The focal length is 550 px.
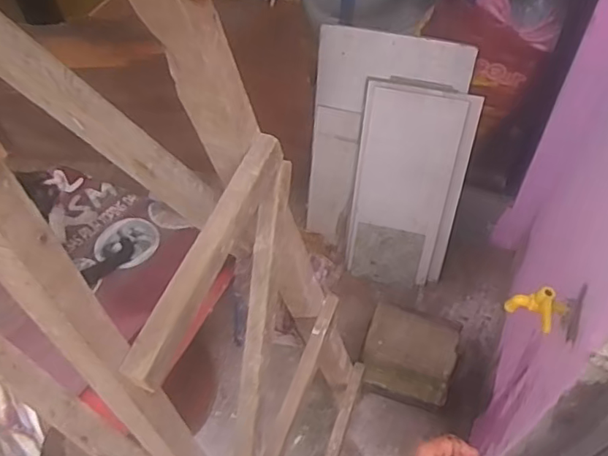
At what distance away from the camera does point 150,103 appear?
5.267ft

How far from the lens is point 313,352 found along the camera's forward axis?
104.1 cm

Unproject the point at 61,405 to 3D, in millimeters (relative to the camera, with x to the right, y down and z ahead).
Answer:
(-291, 212, 663)

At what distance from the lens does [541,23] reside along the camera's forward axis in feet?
4.283

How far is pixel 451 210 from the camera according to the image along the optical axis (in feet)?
5.282

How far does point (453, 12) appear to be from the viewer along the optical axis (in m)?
1.403

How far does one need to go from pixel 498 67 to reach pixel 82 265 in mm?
1098

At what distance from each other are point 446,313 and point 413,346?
0.892 feet

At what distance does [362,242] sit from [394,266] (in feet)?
0.431

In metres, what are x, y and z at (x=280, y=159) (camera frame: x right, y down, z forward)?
(-0.032, -0.091, 0.737)

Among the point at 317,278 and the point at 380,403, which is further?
the point at 380,403

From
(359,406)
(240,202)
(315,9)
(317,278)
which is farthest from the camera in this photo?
(315,9)

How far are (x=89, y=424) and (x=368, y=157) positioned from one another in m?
1.095

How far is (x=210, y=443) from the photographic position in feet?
5.064

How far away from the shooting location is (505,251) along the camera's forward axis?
175.2cm

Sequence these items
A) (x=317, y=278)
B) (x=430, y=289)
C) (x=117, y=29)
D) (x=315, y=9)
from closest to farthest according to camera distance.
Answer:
(x=317, y=278) < (x=117, y=29) < (x=430, y=289) < (x=315, y=9)

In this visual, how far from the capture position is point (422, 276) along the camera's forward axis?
176.2 cm

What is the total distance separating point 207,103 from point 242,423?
0.460 metres

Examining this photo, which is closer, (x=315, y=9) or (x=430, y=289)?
(x=430, y=289)

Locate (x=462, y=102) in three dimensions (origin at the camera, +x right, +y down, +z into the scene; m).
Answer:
(0.416, -0.328, 1.448)

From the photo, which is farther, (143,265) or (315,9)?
(315,9)

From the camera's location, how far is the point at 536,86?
4.607 ft

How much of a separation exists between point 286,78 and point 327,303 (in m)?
0.656
